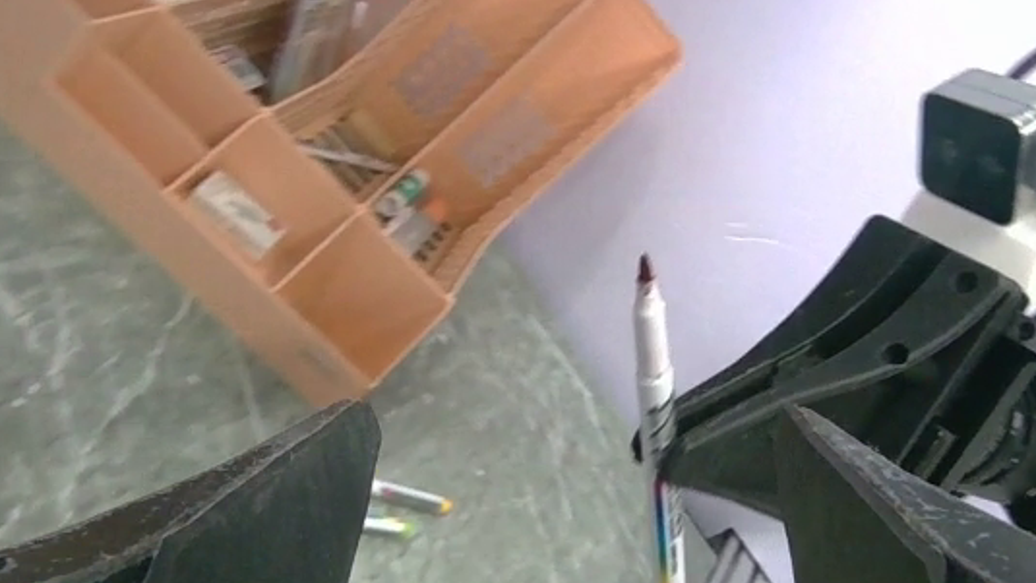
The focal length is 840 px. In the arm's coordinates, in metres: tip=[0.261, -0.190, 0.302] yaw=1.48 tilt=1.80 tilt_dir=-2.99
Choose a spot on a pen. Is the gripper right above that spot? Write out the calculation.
Pen: pixel (657, 376)
Going straight down, the gripper lands: below the picture
Offset right in the picture: about 0.040 m
Offset up in the picture: about 0.063 m
Picture right, in the arm's axes = (cos(yaw), sin(yaw)) = (cos(1.48), sin(1.48)) = (0.091, 0.996)
Picture up, in the arm's axes = (-sin(yaw), cos(yaw)) = (-0.996, 0.091)
Move = offset right * picture right + offset up * picture up = 0.040 * (0.091, 0.996) + 0.063 * (-0.996, 0.091) = (-0.059, 0.046) m
New position = tip + move = (0.261, -0.190) + (-0.059, 0.046) = (0.202, -0.144) m
Length of the move = sqrt((-0.059)^2 + 0.046^2) = 0.075 m
Lined up (within 0.02 m)? 0.075 >= 0.02, so no
